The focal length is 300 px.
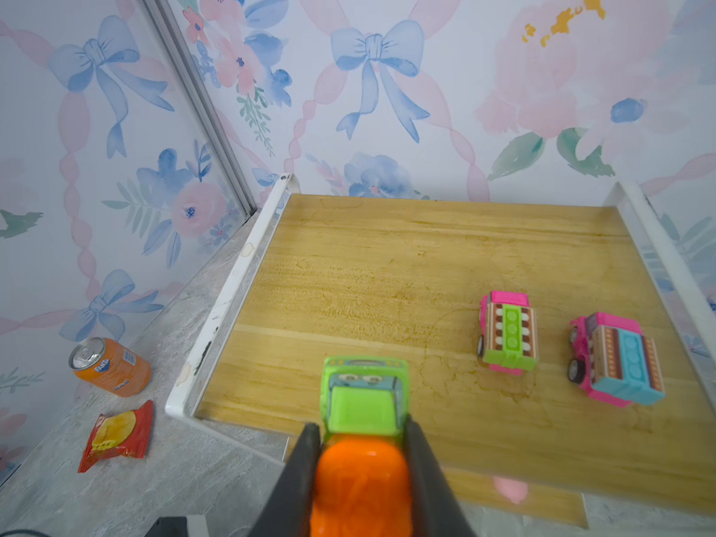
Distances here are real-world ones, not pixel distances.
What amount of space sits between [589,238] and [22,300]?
0.76 m

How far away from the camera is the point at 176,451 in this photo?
1.594 feet

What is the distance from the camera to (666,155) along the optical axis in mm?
354

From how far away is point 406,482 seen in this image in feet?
0.25

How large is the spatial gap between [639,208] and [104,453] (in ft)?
2.38

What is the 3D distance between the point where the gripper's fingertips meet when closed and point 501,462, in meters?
0.11

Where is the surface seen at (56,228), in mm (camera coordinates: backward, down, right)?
(-497, -63, -497)

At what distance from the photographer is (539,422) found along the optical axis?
0.537ft

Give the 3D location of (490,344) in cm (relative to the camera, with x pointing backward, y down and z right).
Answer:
(-16.1, 3.8, 7.1)

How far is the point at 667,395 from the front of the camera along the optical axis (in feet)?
0.54

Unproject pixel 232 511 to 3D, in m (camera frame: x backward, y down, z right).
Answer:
(-0.432, 0.327, -0.180)

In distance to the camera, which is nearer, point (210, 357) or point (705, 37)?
point (210, 357)

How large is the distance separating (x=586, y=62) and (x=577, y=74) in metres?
0.01

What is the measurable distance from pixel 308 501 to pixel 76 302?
2.312 feet

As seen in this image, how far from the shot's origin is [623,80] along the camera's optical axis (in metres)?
0.33

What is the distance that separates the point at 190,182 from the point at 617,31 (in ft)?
2.50

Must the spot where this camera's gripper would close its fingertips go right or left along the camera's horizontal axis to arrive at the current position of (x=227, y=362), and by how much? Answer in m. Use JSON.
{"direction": "left", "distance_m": 0.088}

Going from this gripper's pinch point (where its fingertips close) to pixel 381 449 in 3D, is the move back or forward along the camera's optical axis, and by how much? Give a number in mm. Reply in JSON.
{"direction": "back", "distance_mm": 17}

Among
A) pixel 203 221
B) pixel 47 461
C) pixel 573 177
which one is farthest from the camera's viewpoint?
pixel 203 221

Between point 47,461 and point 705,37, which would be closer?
point 705,37

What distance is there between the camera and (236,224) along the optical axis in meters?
0.85

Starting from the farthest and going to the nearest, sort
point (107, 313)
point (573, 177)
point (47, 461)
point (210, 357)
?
point (107, 313), point (47, 461), point (573, 177), point (210, 357)

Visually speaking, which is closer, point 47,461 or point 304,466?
point 304,466

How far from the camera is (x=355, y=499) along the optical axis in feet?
0.24

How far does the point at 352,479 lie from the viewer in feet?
0.24

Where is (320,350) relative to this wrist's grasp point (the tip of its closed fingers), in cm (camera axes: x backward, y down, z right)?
(-10.7, 0.1, -2.5)

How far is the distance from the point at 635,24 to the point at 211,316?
0.46 meters
